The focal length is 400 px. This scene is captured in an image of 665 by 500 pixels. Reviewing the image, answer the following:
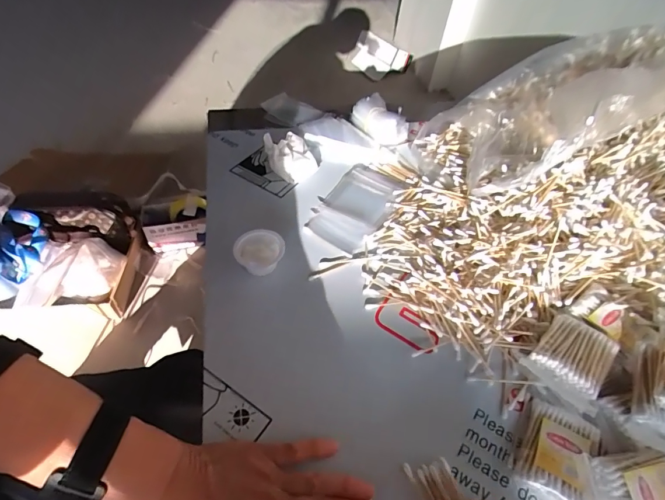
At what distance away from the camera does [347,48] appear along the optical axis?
1.754 metres

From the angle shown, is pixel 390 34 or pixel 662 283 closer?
pixel 662 283

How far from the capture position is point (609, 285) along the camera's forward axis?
1.428 feet

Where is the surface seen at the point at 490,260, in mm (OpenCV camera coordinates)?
(179, 12, 450)

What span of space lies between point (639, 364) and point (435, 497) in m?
0.229

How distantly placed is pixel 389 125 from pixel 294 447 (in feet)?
1.460

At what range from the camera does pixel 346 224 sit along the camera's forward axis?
496 mm

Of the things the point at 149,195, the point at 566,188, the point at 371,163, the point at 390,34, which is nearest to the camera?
the point at 566,188

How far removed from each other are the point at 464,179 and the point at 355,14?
188.0cm

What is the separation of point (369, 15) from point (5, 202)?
1.794 metres

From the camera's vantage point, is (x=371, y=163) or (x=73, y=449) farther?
(x=371, y=163)

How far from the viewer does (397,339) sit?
0.410 m

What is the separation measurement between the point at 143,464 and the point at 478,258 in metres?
0.373

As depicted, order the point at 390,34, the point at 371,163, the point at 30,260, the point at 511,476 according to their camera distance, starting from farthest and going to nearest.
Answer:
the point at 390,34 > the point at 30,260 > the point at 371,163 > the point at 511,476

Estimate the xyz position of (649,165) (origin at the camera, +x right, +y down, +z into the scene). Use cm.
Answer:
(43.5, -11.7, 54.5)

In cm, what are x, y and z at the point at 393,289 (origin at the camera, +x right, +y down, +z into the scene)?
(6.8, 4.4, 44.2)

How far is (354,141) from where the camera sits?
58.8 cm

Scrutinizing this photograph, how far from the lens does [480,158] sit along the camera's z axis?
51.9 cm

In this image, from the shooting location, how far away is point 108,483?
0.256m

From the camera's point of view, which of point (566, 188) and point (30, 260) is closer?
point (566, 188)

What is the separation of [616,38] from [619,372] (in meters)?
0.523

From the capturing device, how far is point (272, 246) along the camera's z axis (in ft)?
1.445

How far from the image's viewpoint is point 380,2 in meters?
2.036
